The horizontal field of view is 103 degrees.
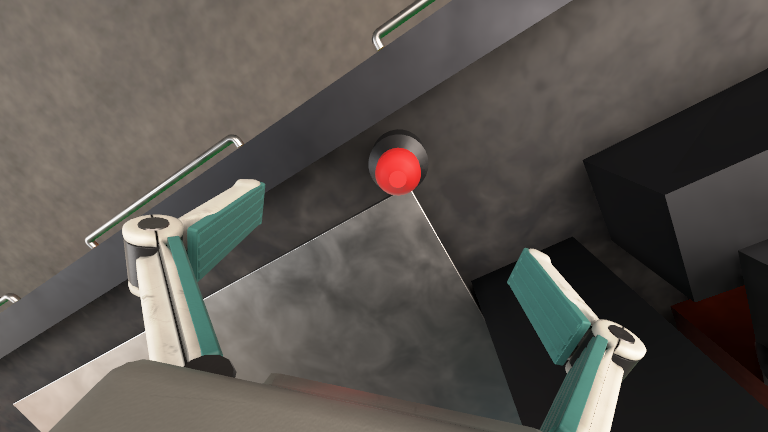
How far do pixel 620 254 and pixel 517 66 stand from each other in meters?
0.276

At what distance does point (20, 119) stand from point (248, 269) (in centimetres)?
159.9

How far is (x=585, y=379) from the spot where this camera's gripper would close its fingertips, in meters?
0.105

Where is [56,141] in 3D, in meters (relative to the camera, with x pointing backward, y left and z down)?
(-1.282, 1.368, -0.311)

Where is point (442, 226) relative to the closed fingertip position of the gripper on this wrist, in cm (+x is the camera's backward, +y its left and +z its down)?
(-22.2, -7.0, 0.3)

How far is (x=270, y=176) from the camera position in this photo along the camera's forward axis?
1.036 feet

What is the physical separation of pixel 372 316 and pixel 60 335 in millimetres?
528

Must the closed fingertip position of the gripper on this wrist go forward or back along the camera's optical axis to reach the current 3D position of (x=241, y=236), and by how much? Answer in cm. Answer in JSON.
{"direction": "back", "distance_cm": 2.4}

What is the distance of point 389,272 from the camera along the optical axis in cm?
40.3

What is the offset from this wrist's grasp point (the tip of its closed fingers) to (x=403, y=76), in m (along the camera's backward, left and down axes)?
(-0.100, -0.013, -0.134)

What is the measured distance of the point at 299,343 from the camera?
454mm

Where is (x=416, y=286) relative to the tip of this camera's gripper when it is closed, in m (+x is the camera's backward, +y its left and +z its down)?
(-0.232, -0.038, 0.083)

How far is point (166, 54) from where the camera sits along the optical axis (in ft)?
3.703

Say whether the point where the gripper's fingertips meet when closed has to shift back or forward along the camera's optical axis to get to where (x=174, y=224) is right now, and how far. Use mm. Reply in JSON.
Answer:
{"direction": "back", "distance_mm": 64}

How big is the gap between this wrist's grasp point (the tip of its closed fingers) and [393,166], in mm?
121

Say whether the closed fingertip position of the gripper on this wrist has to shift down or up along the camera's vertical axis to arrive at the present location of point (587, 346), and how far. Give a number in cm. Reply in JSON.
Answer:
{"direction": "down", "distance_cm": 3.7}

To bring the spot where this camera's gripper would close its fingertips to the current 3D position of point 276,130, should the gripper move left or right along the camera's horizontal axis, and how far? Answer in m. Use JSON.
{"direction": "left", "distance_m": 0.109}

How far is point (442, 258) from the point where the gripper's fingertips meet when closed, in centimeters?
23.2

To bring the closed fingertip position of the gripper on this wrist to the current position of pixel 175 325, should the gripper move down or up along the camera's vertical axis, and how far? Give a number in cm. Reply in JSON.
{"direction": "down", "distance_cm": 1.8}

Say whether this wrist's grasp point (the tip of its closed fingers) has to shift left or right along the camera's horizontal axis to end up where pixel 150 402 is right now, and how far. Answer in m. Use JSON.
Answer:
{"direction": "left", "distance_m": 0.036}
